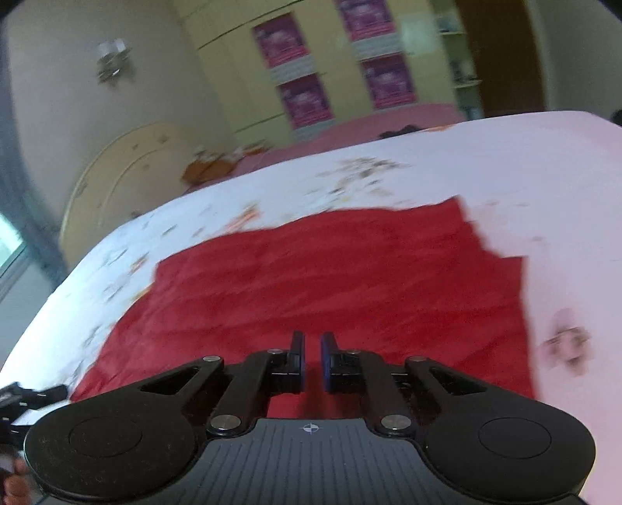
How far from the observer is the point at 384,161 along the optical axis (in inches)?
21.89

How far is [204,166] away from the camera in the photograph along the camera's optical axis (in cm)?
186.7

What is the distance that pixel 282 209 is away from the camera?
1.782 feet

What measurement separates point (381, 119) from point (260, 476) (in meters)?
2.001

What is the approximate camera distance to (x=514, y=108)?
212.1 centimetres

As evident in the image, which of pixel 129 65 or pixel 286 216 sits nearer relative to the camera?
pixel 286 216

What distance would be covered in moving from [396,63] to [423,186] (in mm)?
2166

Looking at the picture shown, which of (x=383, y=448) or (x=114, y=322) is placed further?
(x=114, y=322)

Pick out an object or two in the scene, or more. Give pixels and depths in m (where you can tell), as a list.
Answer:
- red garment (318, 287)
- floral bedsheet (506, 162): 0.403 m

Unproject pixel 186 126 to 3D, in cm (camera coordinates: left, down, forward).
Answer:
(97.6, -107.5, 189.2)

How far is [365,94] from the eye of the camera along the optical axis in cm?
211.0

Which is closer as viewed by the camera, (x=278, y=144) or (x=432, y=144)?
(x=432, y=144)

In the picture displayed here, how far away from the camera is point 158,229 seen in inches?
28.98

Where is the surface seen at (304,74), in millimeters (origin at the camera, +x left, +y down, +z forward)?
(78, -1617, 2058)

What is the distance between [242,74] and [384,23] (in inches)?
50.47

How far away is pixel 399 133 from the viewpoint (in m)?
1.135

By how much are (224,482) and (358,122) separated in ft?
6.898

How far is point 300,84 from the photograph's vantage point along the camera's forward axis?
2124mm
